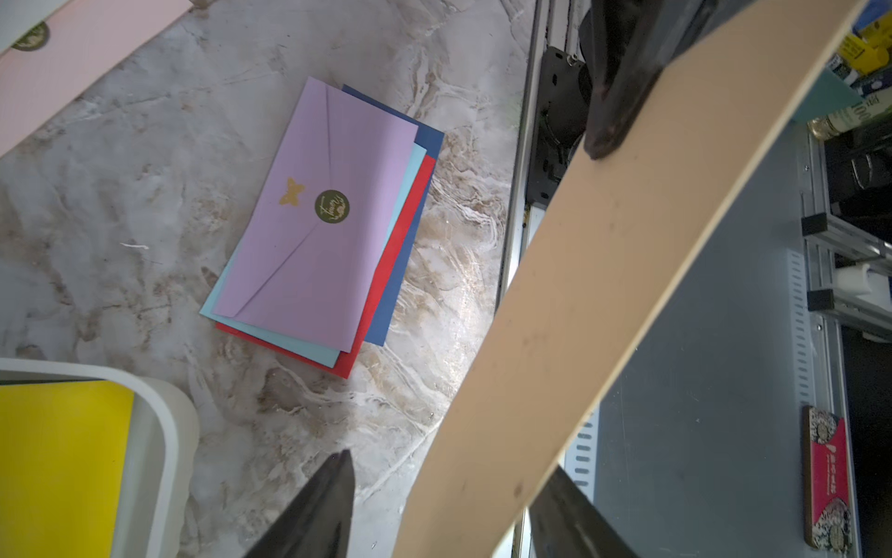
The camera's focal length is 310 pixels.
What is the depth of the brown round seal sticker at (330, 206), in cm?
27.4
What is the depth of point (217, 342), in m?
0.245
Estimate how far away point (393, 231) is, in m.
0.300
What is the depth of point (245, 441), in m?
0.240
